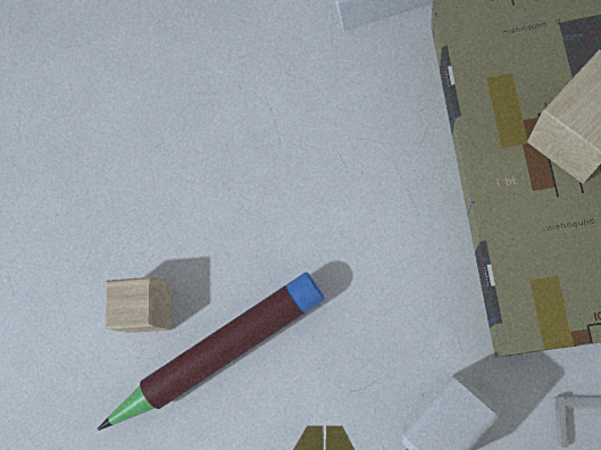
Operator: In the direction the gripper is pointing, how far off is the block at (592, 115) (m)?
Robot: 0.118 m.
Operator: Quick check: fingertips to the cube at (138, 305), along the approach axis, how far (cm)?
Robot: 13.1 cm.
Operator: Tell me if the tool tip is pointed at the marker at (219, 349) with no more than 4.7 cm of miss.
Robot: No.
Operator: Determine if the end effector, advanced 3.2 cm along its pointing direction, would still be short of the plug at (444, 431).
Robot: Yes.
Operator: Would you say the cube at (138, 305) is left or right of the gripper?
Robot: Left.
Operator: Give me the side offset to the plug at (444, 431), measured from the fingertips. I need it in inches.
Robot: Right: 1.9 in.
